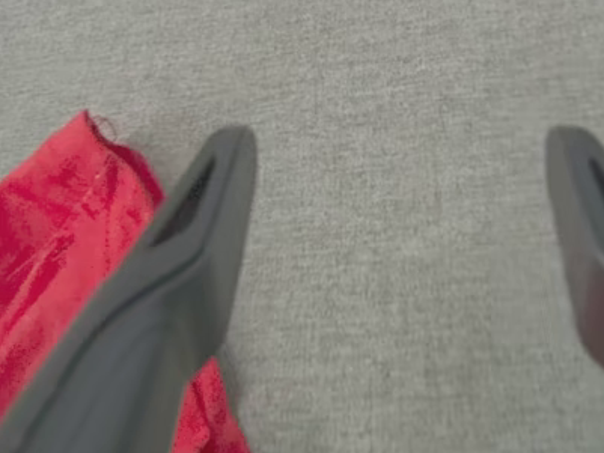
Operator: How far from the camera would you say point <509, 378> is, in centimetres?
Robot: 16.2 cm
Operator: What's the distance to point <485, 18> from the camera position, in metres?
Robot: 0.207 m
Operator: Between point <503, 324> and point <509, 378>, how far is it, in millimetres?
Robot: 12 mm
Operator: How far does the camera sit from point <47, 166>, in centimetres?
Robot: 21.4 cm
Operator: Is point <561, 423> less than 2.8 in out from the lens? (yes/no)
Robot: No
